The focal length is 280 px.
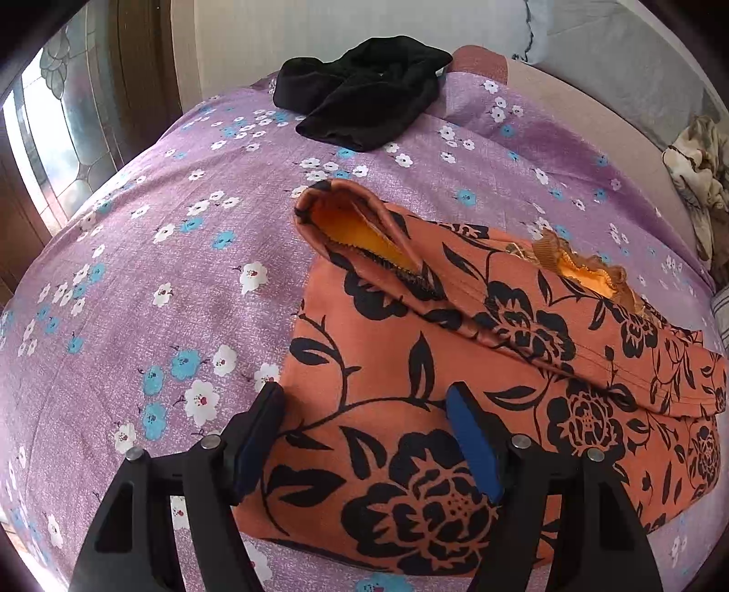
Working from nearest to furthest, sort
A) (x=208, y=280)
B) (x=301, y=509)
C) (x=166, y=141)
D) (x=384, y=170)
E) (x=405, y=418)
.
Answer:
(x=301, y=509)
(x=405, y=418)
(x=208, y=280)
(x=384, y=170)
(x=166, y=141)

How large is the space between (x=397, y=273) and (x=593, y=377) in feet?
0.45

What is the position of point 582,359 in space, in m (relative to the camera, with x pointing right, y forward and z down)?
(0.131, 0.128, 0.028)

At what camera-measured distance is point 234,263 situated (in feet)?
0.61

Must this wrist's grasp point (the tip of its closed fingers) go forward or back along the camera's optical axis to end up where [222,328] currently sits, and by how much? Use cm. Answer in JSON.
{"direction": "forward", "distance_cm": 2.7}

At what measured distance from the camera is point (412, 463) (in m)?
0.10

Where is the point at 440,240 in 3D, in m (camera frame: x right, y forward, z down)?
(0.045, 0.156, -0.042)

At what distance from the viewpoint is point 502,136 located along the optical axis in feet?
1.11

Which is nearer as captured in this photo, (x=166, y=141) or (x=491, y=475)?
(x=491, y=475)

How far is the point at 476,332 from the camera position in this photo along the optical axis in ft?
0.44

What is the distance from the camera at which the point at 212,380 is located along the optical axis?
0.455 ft

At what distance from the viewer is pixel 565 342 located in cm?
13.4

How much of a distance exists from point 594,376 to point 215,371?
22.5cm

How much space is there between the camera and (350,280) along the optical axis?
13.8cm

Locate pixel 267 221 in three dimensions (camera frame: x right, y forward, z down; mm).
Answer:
(-81, 217, -77)

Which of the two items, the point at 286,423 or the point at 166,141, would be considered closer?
the point at 286,423

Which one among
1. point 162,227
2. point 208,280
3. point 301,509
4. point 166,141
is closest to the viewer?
point 301,509

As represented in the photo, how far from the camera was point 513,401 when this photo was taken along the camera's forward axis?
12.0cm

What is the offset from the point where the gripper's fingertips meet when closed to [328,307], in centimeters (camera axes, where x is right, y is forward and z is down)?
(-1.6, 0.1, -3.7)

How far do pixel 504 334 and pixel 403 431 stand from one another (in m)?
0.07

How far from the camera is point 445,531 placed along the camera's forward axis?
0.09 metres

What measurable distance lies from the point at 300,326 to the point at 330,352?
19 millimetres

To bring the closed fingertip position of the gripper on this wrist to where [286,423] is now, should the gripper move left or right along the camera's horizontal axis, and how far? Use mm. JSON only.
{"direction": "left", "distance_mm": 31}

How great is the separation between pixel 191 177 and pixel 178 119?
1.188 feet

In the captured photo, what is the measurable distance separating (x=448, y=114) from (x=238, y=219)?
0.37 m

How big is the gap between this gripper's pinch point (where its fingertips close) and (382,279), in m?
0.05
